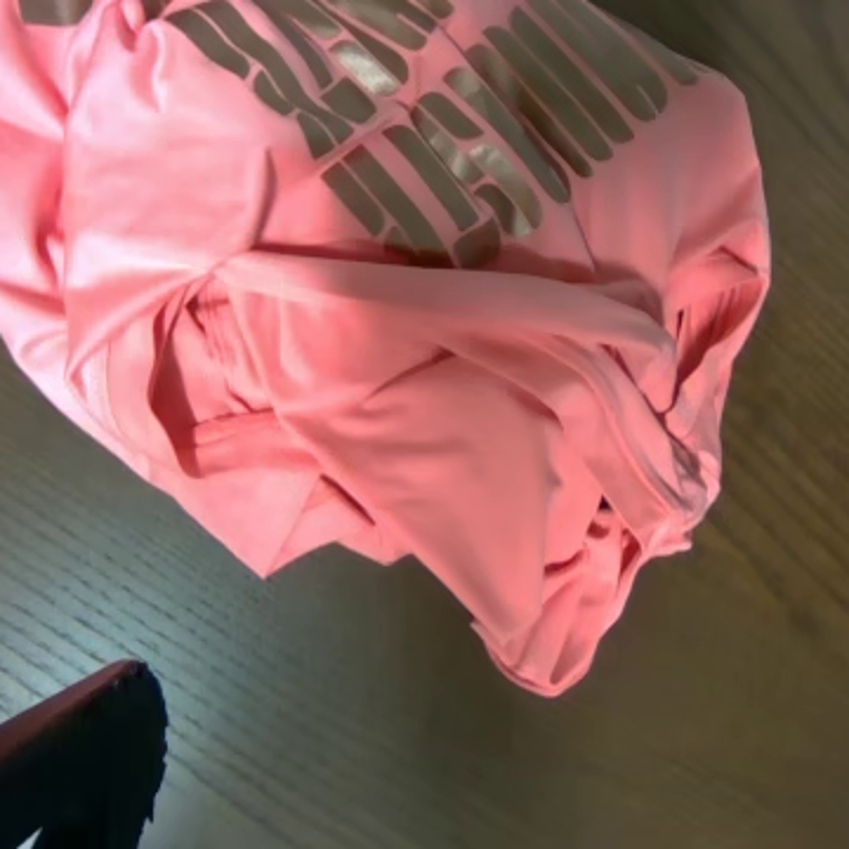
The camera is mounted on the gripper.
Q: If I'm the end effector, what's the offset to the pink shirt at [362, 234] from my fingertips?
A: 0.051m left, 0.016m up and 0.191m forward
